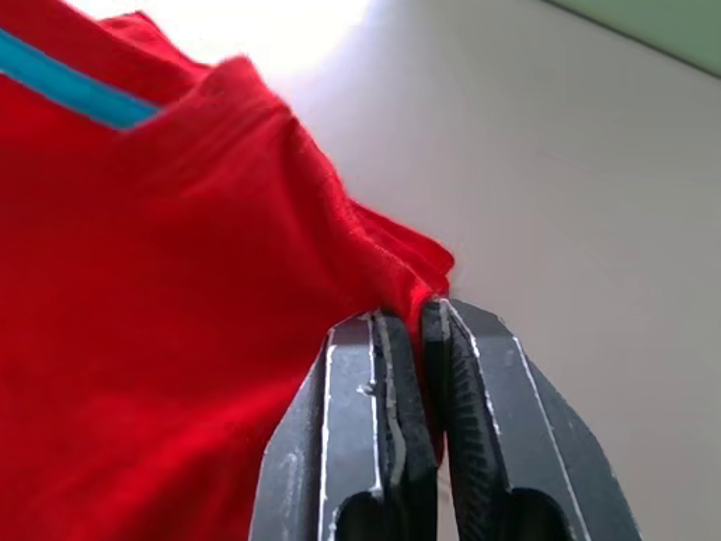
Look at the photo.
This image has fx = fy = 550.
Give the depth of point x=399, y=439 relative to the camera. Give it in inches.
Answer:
~2.5 inches.
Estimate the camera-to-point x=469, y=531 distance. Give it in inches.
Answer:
~2.6 inches.
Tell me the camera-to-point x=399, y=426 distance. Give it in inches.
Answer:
~2.5 inches.
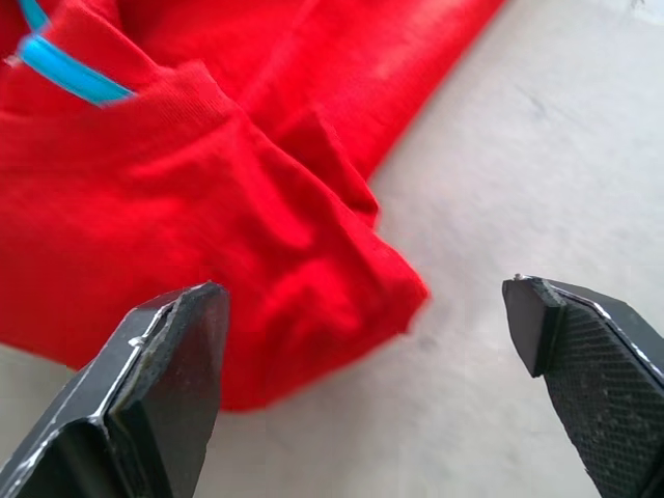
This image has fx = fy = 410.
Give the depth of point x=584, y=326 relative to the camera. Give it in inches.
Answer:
~2.9 inches.
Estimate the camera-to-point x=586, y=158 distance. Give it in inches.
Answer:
~6.5 inches.
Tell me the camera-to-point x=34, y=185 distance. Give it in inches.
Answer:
~4.5 inches.
